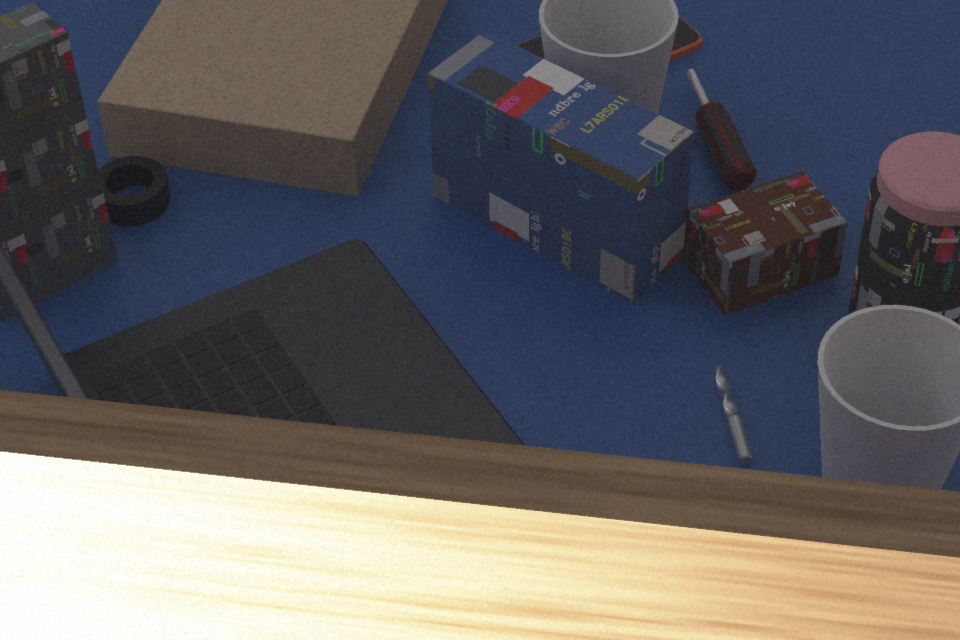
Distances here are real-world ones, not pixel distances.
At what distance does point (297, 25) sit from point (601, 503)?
2.943 ft

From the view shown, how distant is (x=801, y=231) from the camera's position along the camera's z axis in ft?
3.73

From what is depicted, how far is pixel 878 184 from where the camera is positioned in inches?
41.65

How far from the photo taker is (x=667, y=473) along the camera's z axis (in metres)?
0.45

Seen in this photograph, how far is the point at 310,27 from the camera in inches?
50.69

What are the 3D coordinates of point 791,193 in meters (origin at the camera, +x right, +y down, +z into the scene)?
(0.196, -0.080, 1.161)

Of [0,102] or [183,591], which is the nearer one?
[183,591]

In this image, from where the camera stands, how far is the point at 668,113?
129.2 cm

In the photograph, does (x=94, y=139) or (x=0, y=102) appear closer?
(x=0, y=102)

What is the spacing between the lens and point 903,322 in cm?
101.9

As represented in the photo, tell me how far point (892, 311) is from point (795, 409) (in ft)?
0.35

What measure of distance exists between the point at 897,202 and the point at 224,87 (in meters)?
0.46

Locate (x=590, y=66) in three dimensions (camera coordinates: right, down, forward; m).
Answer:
(0.070, -0.160, 1.166)

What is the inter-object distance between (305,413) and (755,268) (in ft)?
0.95

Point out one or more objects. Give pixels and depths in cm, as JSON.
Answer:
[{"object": "box", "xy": [560, 164], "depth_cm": 112.6}]

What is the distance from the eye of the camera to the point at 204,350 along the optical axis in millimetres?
1124

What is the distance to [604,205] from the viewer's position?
112.1cm

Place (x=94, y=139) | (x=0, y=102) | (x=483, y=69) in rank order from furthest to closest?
1. (x=94, y=139)
2. (x=483, y=69)
3. (x=0, y=102)
